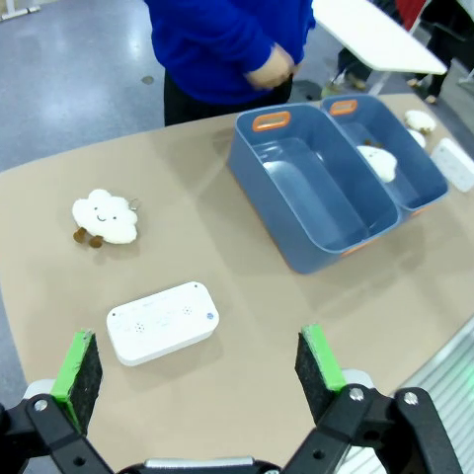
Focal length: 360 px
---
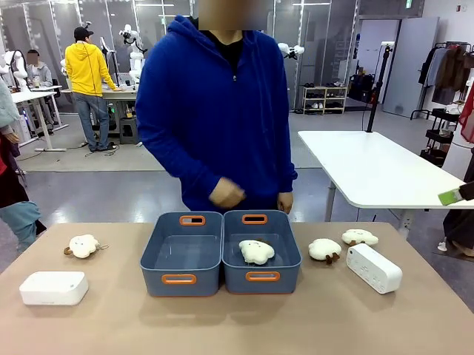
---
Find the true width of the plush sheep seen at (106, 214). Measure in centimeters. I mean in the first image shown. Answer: It measures about 9.0 centimeters.
